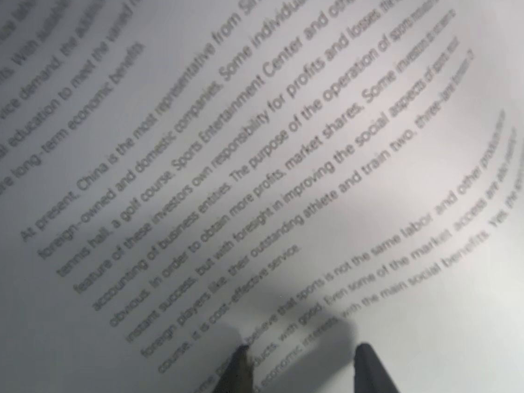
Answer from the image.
Is the page near [211, 132] left or right of the gripper, and by how much? Tell me briefly. About 2.3 cm left.
How far ahead along the tool axis is the page near [211, 132] from the TCP? Tell me briefly. 1.9 cm in the pointing direction.
